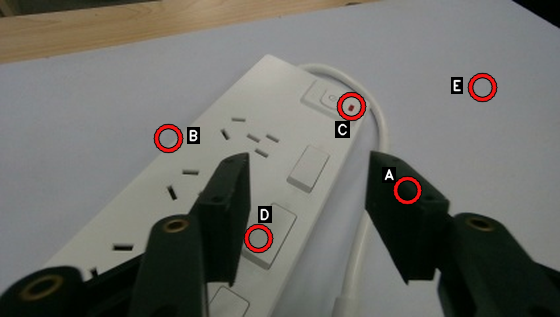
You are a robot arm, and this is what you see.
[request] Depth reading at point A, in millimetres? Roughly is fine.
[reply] Estimated at 76 mm.
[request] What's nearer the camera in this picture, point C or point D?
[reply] Point D is closer to the camera.
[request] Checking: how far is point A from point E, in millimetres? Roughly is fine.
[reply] Roughly 276 mm.
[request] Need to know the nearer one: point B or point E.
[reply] That's point B.
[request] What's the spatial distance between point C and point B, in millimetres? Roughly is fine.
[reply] 122 mm
